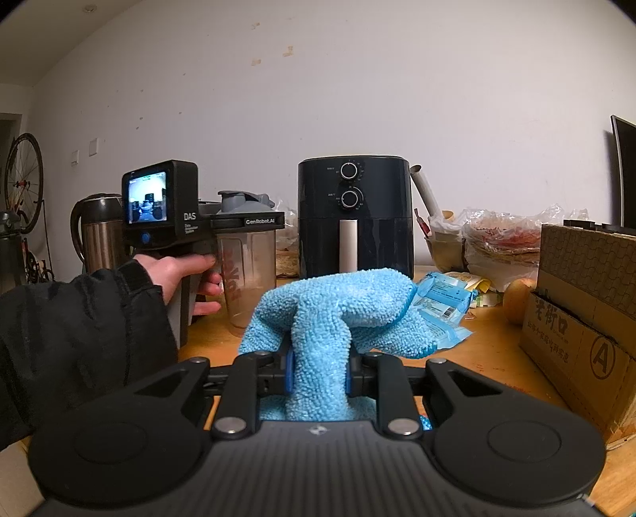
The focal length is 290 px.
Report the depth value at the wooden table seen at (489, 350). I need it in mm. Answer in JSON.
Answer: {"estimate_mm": 328}
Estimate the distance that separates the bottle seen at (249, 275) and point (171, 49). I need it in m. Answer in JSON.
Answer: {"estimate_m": 1.388}
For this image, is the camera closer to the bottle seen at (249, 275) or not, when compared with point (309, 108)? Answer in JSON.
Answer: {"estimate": true}
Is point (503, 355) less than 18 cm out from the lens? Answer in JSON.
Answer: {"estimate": false}
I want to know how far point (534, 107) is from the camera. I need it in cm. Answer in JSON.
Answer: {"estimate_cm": 77.1}
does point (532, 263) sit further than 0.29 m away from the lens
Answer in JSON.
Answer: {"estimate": true}
